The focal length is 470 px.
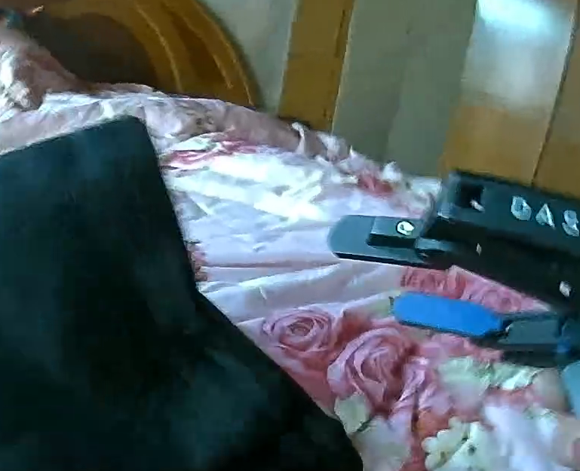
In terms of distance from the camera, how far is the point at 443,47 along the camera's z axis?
1.482 m

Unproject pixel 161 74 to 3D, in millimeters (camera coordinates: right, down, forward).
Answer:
(-531, -715, 1856)

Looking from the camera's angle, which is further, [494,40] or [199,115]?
[494,40]

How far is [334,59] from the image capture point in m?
2.037

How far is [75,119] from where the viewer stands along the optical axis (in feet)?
2.218

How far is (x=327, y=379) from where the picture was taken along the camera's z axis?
0.267 meters

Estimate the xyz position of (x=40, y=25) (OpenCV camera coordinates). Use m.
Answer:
(-0.903, -0.864, 1.450)

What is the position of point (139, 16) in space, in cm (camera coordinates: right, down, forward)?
(-58.8, -93.8, 169.1)

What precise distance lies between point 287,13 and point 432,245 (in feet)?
7.527

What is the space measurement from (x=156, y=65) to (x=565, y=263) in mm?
1966

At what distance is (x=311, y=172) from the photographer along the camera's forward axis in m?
0.572

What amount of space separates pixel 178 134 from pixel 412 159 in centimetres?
113.4

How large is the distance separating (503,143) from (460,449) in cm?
135.1

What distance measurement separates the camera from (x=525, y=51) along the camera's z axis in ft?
4.154

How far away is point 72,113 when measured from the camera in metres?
0.680

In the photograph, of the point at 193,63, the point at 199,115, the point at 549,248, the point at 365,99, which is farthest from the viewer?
the point at 193,63

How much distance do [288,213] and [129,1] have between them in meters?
1.614

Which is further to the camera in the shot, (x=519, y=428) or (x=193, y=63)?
(x=193, y=63)

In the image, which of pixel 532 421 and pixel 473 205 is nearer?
pixel 473 205

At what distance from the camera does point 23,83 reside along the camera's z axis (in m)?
1.125

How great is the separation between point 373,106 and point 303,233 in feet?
4.309

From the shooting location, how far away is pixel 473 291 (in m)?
0.384

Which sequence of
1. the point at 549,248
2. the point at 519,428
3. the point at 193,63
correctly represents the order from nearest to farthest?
the point at 549,248
the point at 519,428
the point at 193,63
